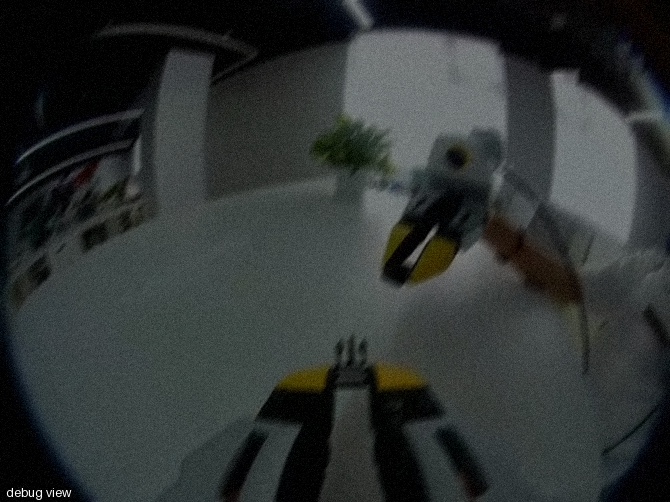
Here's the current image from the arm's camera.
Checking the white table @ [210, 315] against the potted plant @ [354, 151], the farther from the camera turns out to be the potted plant.
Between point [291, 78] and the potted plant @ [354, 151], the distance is 85.4 inches.
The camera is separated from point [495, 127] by 56.8 inches.
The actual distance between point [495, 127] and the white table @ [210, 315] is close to 95.2 inches.
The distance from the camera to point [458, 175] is 7.6 inches.
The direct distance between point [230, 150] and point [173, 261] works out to 117.1 inches.
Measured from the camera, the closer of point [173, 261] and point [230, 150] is point [173, 261].
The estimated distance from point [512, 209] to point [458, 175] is 59.7 inches.
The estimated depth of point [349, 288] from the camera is 10.4 inches.
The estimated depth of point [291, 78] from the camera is 74.0 inches.
